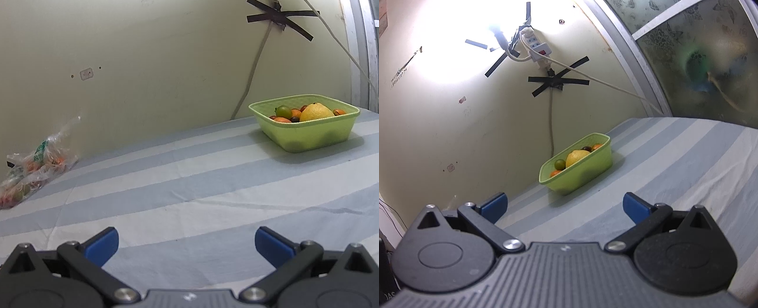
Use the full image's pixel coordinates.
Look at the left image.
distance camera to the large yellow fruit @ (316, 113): 30 cm
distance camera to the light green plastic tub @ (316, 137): 29 cm
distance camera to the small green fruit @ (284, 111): 35 cm
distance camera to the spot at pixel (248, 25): 46 cm
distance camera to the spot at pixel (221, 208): 24 cm
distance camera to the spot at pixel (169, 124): 55 cm
